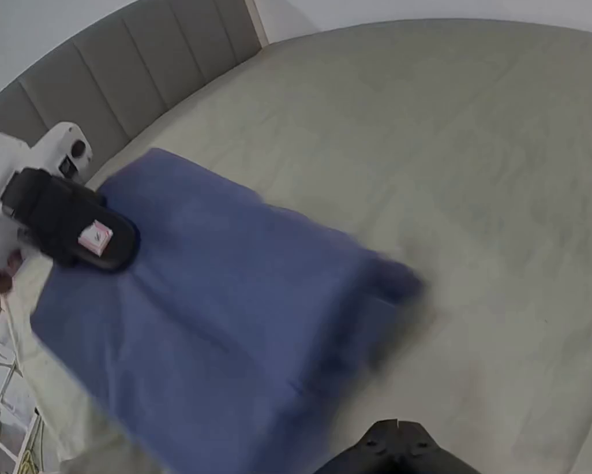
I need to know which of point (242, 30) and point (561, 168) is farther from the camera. point (242, 30)
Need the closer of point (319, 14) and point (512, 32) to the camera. point (512, 32)
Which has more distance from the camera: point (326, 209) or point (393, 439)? point (326, 209)
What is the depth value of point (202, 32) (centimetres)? 93.4 centimeters
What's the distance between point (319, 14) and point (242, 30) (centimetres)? 27.1 centimeters
